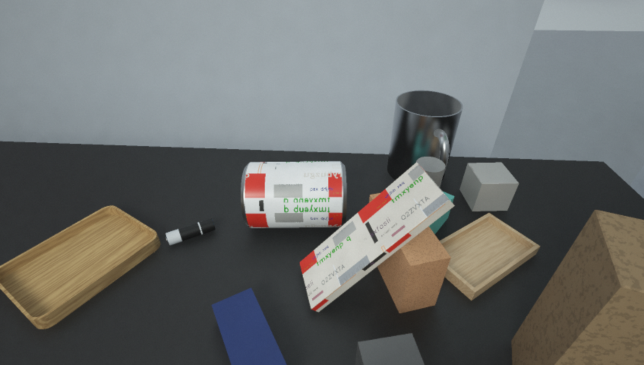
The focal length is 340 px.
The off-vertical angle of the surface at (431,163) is 90°.
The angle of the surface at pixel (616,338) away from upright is 0°.
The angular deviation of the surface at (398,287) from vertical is 0°.
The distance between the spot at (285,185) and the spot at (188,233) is 12.4 cm.
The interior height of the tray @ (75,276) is 1.2 cm.
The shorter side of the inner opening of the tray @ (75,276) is 9.1 cm.
